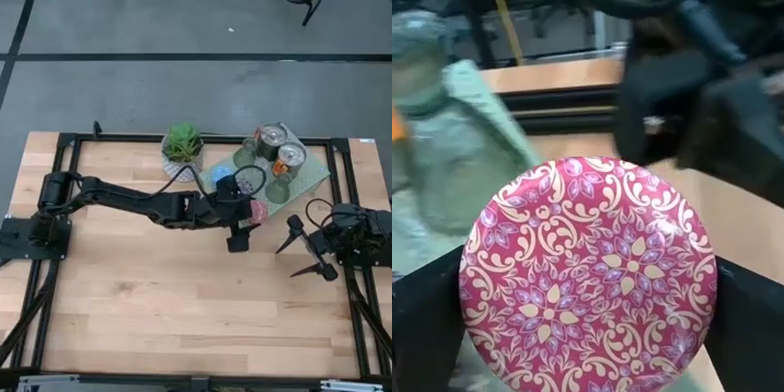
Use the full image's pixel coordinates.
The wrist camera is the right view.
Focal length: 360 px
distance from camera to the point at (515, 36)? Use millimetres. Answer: 2482mm
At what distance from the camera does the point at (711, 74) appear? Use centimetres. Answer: 16.6cm
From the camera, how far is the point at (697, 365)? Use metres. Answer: 0.247m
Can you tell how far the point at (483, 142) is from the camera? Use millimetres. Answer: 172mm
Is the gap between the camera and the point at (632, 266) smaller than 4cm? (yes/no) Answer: no
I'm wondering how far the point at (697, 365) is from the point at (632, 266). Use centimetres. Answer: 20.1cm
